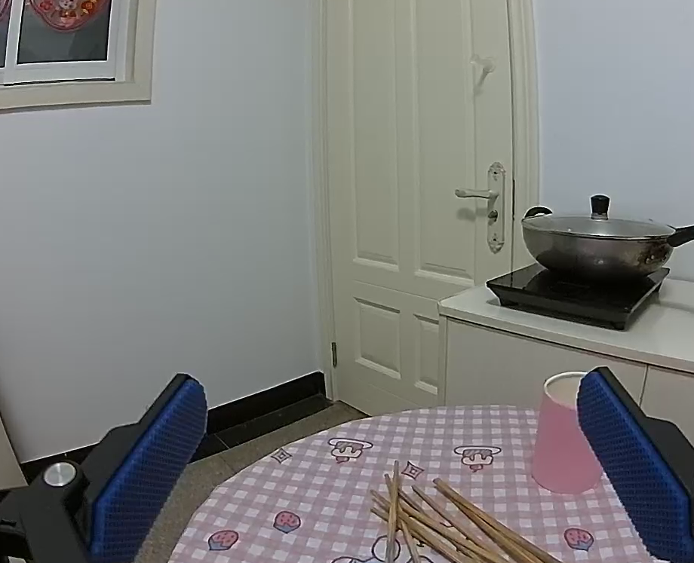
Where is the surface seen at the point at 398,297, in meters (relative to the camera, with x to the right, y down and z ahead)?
(0.183, 0.056, 1.655)

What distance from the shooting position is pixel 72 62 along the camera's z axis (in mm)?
1279

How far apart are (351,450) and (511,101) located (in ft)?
3.38

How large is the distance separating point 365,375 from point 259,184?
0.87 meters

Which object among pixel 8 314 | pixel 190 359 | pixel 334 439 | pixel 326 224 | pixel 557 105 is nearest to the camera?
pixel 334 439

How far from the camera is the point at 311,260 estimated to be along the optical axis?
196.8 cm

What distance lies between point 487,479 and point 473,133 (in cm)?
106.7

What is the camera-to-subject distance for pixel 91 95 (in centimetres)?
130.1

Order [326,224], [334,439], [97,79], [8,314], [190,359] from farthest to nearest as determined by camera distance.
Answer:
[326,224], [190,359], [97,79], [8,314], [334,439]

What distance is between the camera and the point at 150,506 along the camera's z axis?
0.286ft

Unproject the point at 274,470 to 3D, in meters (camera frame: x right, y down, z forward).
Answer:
(-0.085, 0.215, 0.496)

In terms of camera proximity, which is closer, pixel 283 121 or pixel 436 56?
pixel 436 56

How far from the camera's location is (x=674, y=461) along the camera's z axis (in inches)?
2.80

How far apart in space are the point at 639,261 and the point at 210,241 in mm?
1410

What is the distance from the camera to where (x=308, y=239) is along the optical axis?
1.94 m

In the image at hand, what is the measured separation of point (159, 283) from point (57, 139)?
619mm

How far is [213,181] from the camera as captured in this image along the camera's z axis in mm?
1635

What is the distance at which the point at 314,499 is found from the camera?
44.9cm

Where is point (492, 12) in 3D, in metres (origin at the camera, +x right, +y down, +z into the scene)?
(0.404, -0.765, 1.124)

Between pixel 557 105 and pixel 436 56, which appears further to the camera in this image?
pixel 436 56

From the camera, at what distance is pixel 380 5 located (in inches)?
56.61

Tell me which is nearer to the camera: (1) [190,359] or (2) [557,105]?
(2) [557,105]

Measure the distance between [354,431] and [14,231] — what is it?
1292 millimetres
